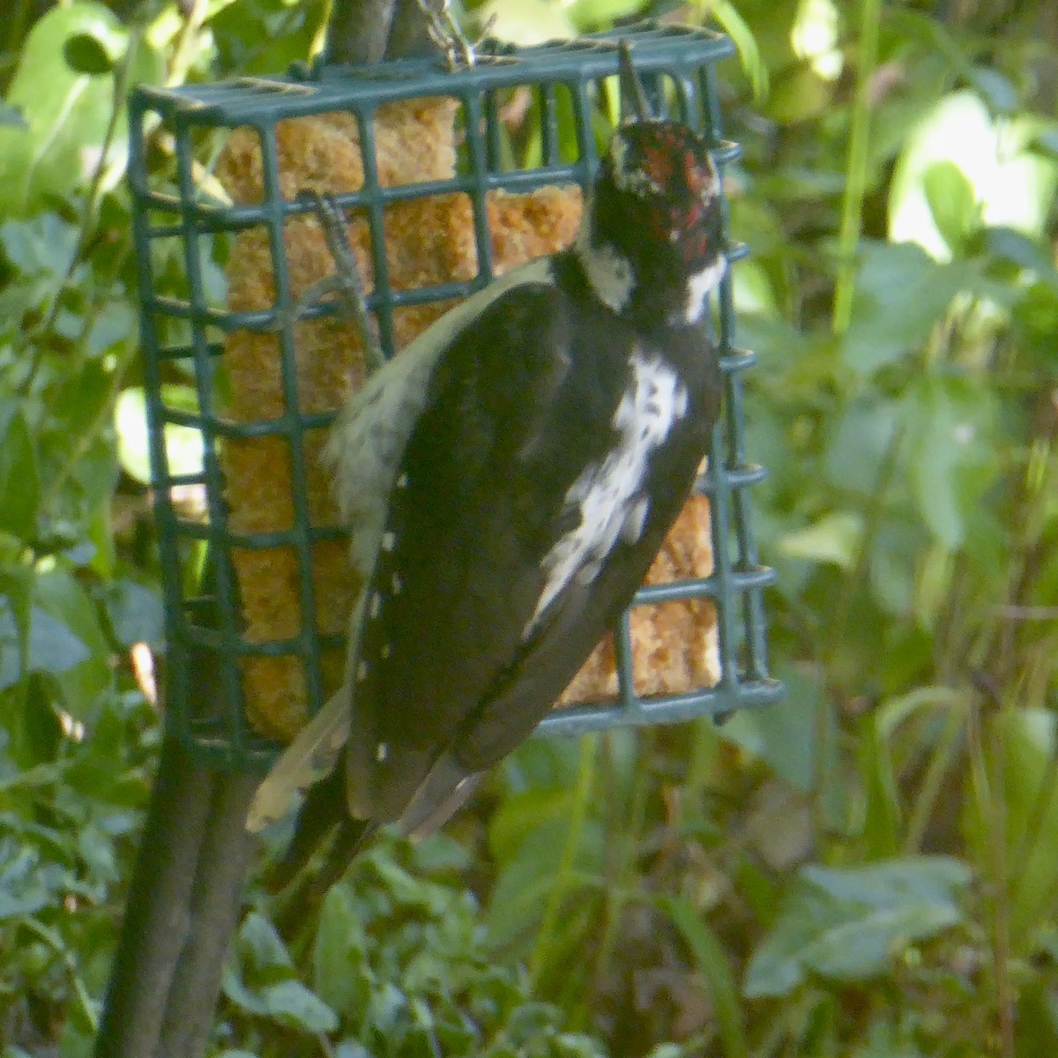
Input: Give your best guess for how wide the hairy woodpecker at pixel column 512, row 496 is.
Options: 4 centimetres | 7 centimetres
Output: 7 centimetres
